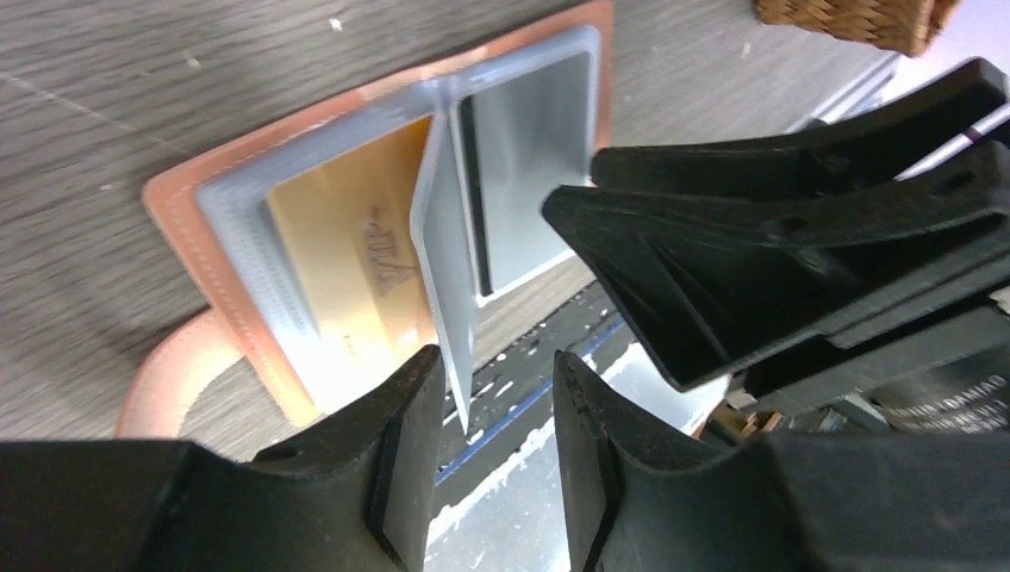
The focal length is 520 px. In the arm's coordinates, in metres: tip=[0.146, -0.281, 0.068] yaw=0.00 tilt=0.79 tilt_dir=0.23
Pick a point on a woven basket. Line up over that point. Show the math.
Woven basket: at (892, 30)
Spot straight below the gripper: (407, 283)
Offset right in the picture: about 0.227 m
Offset up in the picture: about 0.050 m
Picture right, in the arm's axes = (cos(yaw), sin(yaw)) = (cos(0.00), sin(0.00)) = (1.000, 0.000)
Picture up, in the arm's axes = (-sin(yaw), cos(yaw)) = (0.000, 1.000)
Move = offset right * picture right + offset up * picture up = 0.227 * (1.000, 0.000) + 0.050 * (0.000, 1.000) = (0.227, 0.050) m
New position = tip + move = (0.146, -0.281) + (0.227, 0.050) = (0.373, -0.231) m
Distance to move = sqrt(0.227^2 + 0.050^2) = 0.232 m
Lined up before moving (within 0.02 m)? 0.232 >= 0.02, so no
